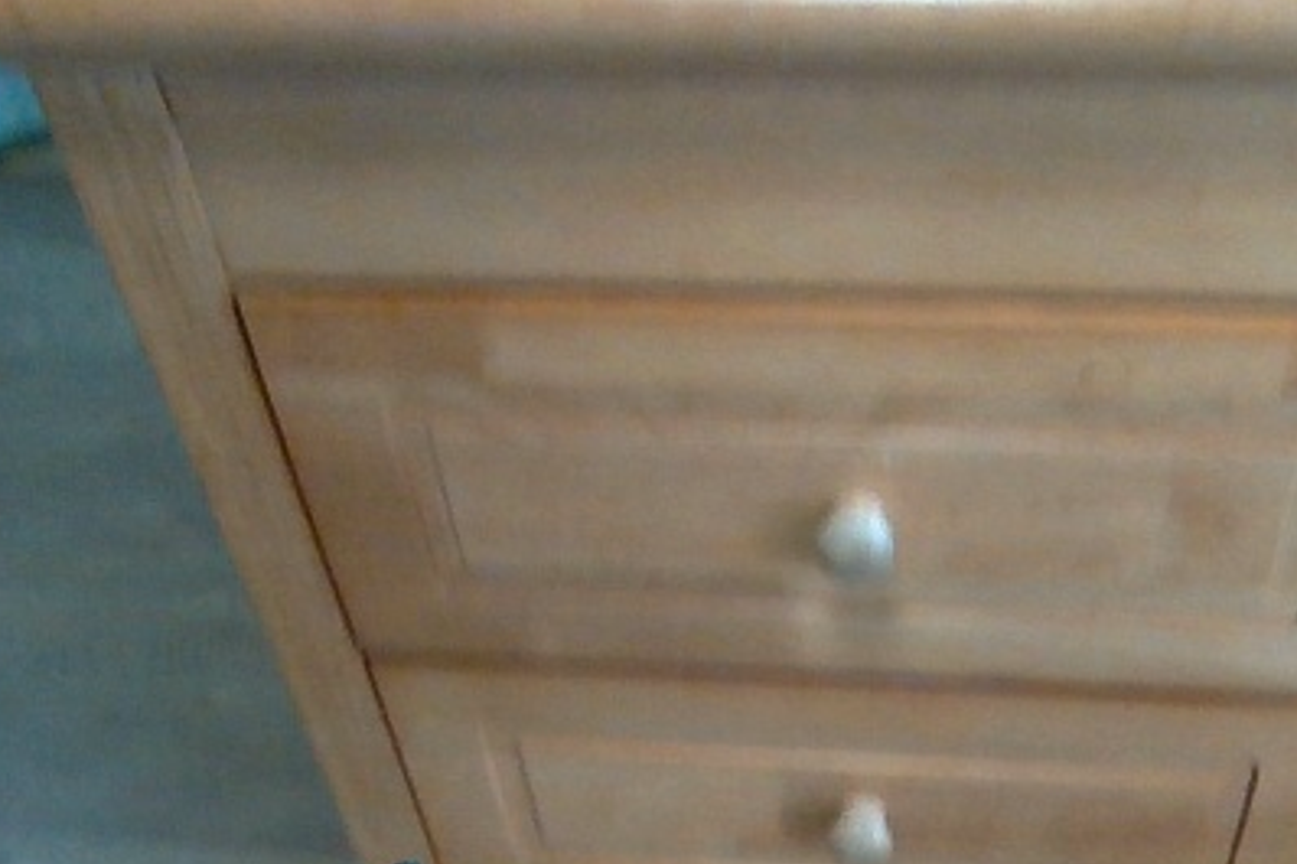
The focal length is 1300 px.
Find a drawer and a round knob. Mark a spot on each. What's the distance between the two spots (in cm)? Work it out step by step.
Drawer: at (953, 490), depth ≈ 40.3 cm
Round knob: at (858, 542), depth ≈ 40.9 cm
Gap across the image ≈ 3.3 cm
Depth gap = 40.9 - 40.3 = 0.6 cm
Total distance = sqrt(gap across the image^2 + depth gap^2) = sqrt(3.3^2 + 0.6^2) = 3.4 cm
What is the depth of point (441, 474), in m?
0.42
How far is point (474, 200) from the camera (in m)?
0.35
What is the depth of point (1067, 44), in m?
0.30
